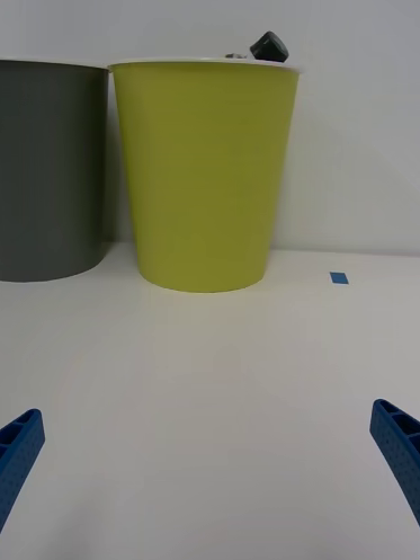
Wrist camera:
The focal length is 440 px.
Which lies at the greater depth: the light green bin at (206, 175) or point (301, 76)? Return JSON.
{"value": "point (301, 76)"}
Can you tell how far the gray bin at (26, 170) is from the camera? Give it in mm. Return JSON.
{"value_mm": 451}
What's the distance to point (273, 499) from the camera position? Give it in mm. Return JSON.
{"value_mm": 233}
